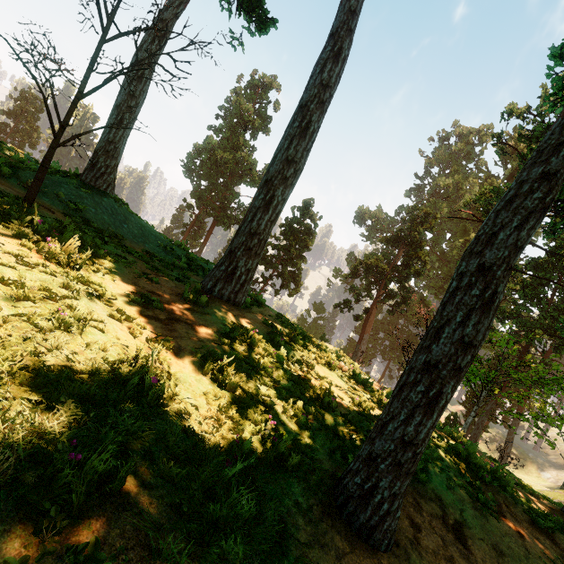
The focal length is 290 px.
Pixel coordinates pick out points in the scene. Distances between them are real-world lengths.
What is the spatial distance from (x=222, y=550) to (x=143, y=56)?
13.6 meters

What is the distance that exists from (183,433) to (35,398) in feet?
5.04

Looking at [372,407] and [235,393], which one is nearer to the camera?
[235,393]

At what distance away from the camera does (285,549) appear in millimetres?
2857

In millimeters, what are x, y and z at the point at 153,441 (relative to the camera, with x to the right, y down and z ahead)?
(-1269, 1579, 2829)

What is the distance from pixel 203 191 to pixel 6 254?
1858 inches

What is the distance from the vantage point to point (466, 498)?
5.82 meters

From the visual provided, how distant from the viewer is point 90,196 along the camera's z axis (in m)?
9.59

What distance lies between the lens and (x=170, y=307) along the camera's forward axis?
6.56 m

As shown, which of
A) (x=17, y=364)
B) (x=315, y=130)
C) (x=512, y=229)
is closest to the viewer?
(x=17, y=364)

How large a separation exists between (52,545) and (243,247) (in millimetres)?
7668

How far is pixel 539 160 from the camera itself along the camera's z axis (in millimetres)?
3799

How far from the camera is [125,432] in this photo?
8.65ft

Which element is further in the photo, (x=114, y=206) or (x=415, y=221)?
(x=415, y=221)

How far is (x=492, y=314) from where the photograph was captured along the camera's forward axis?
3610 mm

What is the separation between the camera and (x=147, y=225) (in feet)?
39.2

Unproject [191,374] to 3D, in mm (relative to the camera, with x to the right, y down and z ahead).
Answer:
(-1459, 1488, 4611)

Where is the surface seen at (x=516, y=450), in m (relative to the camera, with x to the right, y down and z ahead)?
(54.43, 39.23, 66.95)

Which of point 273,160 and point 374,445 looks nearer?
point 374,445

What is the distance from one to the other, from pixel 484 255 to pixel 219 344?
4.93 meters

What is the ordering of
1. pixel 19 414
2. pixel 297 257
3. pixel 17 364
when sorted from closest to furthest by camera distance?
pixel 19 414 < pixel 17 364 < pixel 297 257

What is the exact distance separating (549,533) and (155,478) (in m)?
8.52

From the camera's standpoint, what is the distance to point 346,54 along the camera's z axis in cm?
900
